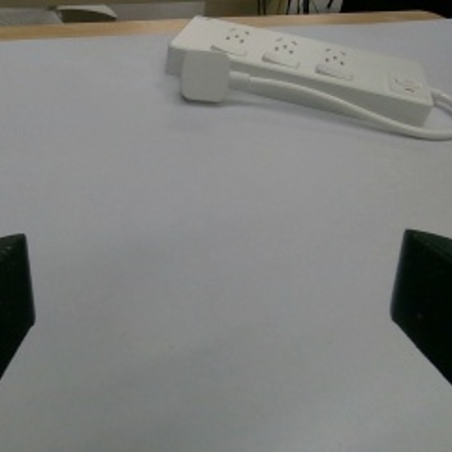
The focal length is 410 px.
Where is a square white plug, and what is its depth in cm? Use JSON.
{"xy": [204, 78], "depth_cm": 31.2}
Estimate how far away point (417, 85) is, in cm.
32.8
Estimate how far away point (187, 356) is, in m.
0.170
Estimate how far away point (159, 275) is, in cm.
20.0
